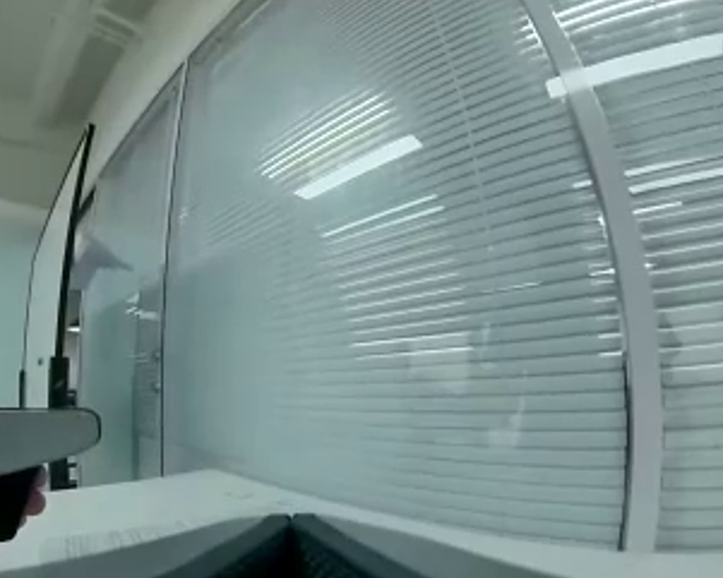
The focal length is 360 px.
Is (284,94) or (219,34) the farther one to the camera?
(219,34)

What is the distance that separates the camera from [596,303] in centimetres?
40.8

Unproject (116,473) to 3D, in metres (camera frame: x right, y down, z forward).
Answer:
(-0.895, 0.679, 1.038)

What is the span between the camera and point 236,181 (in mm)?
864

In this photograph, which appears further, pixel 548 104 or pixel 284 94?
pixel 284 94

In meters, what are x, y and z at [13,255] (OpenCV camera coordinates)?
(-2.370, -0.327, 1.833)

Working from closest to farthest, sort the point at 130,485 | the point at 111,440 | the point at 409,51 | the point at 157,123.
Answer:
the point at 130,485
the point at 409,51
the point at 111,440
the point at 157,123

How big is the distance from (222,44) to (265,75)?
402 millimetres

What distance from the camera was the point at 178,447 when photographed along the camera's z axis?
82.4 cm

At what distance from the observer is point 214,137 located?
97.0 cm

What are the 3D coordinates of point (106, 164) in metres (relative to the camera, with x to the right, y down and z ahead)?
(-1.327, -0.724, 1.636)

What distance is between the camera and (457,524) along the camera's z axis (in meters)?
0.434

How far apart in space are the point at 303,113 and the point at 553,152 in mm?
513

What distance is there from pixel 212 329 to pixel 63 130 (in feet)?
9.474

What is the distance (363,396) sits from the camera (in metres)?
0.559

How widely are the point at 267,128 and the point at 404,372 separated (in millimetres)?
653

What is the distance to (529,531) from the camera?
384mm

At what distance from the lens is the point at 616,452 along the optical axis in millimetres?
359

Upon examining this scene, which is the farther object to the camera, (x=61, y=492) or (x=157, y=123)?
(x=157, y=123)

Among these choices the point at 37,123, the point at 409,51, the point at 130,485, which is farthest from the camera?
the point at 37,123

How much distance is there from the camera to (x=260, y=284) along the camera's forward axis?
0.745m

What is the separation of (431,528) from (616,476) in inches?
9.35

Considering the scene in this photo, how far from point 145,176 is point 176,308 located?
2.260 ft
